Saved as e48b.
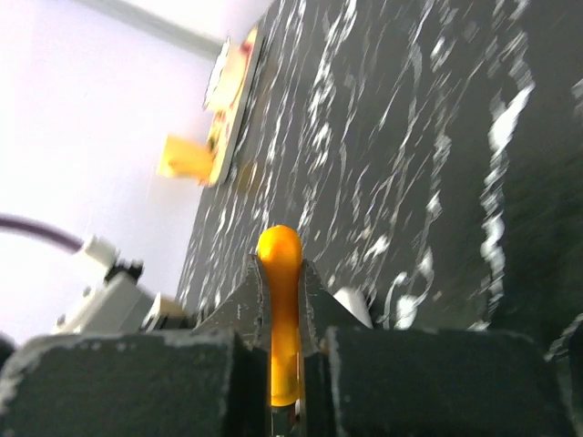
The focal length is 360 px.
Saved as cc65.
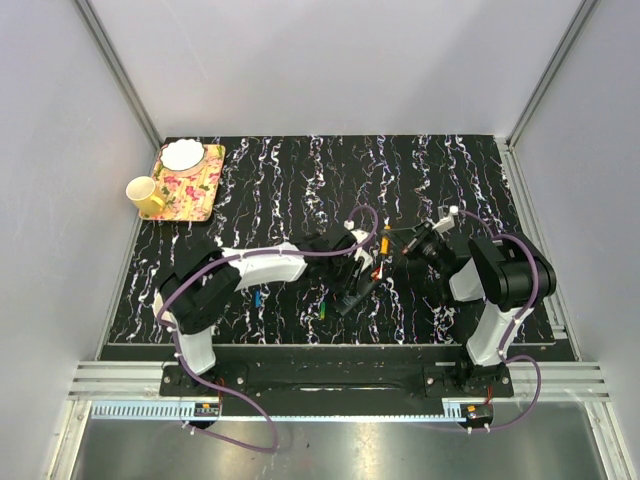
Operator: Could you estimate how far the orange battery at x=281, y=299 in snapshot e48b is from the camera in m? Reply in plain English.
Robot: The orange battery at x=281, y=299 in snapshot e48b is at a depth of 0.127 m.
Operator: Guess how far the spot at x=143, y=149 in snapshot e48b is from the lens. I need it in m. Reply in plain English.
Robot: The scene depth at the spot at x=143, y=149 in snapshot e48b is 0.793 m.
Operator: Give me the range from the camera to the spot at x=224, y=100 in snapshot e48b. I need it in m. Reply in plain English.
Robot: The image puts the spot at x=224, y=100 in snapshot e48b at a depth of 0.706 m.
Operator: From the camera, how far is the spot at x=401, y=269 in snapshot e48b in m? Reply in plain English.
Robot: In camera coordinates, the spot at x=401, y=269 in snapshot e48b has a depth of 0.209 m.
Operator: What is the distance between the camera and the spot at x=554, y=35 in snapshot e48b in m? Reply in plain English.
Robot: The depth of the spot at x=554, y=35 in snapshot e48b is 0.159 m.
